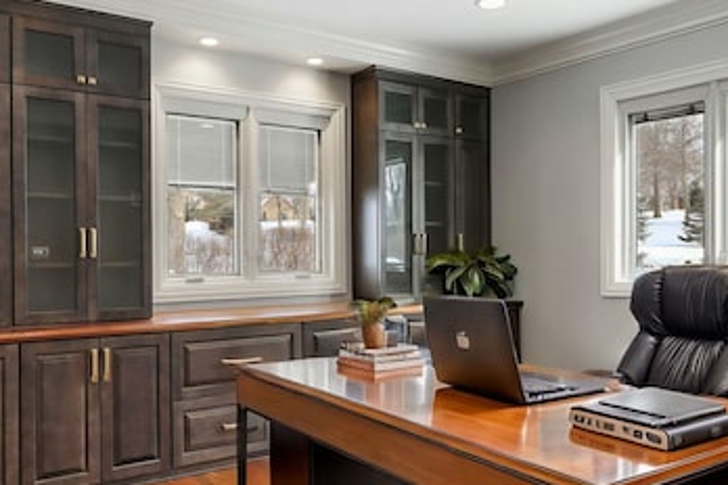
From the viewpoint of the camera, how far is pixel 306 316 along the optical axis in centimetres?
426

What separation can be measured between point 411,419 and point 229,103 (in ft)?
10.9

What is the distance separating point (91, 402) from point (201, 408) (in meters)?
0.59

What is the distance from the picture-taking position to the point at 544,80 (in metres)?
5.01

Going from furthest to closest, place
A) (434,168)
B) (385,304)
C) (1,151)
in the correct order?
(434,168), (1,151), (385,304)

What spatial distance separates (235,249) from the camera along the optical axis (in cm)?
469

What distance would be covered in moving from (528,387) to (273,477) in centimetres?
99

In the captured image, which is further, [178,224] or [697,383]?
[178,224]

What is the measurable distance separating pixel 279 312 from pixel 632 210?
2.29 meters

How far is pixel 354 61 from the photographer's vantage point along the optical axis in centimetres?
477

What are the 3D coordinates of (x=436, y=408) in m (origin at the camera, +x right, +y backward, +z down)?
(0.18, -1.82, 0.41)

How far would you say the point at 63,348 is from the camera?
11.6ft

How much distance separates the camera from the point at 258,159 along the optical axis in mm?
4770

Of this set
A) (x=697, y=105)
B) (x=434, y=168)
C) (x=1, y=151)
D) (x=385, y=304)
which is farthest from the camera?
(x=434, y=168)

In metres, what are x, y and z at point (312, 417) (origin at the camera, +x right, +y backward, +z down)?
(-0.15, -2.11, 0.50)

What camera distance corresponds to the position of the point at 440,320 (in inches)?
79.0

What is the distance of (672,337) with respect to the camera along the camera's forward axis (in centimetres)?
268

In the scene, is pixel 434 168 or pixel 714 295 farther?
pixel 434 168

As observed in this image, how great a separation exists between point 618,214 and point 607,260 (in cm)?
30

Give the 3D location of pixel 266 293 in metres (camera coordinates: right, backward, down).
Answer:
(-0.63, -4.78, 0.33)

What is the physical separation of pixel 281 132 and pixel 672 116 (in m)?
2.46

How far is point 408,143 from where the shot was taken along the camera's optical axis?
16.4ft

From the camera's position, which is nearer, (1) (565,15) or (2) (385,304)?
(2) (385,304)
